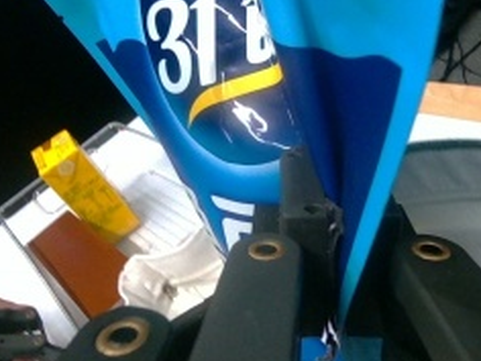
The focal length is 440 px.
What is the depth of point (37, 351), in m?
0.309
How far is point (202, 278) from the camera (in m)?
0.268
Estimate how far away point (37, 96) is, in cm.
116.9
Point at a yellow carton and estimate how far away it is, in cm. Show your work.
Pixel: (70, 174)
Edge pixels: (45, 142), (122, 235)
Span in the image = sqrt((122 - 45)^2 + (235 - 142)^2) = 121 px
Physical span ≈ 11.9 cm
Distance = focal length * physical span / span in the image = 440 * 11.9 / 121 = 43.3 cm
